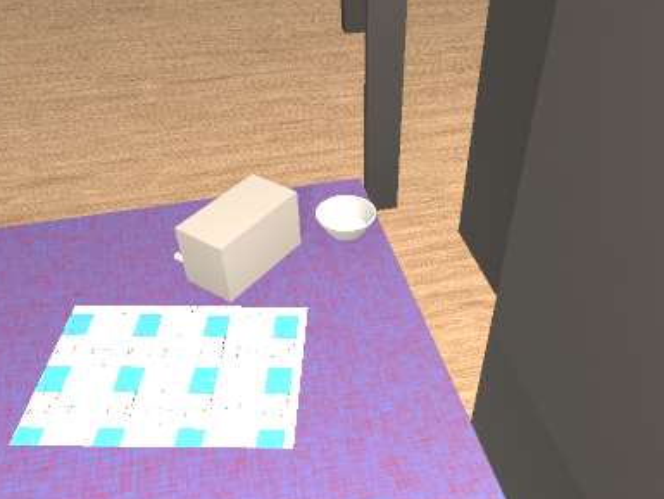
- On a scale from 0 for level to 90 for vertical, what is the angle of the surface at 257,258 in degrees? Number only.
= 90
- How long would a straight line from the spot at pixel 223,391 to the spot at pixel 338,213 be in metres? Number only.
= 0.347
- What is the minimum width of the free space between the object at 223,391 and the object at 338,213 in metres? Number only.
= 0.130
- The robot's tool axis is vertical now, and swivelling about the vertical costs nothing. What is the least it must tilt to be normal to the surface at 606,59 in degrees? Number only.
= 90
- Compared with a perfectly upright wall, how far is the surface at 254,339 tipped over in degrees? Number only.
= 90
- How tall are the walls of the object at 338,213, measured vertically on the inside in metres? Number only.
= 0.024
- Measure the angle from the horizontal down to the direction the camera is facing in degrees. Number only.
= 39
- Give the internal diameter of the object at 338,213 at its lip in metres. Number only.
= 0.081
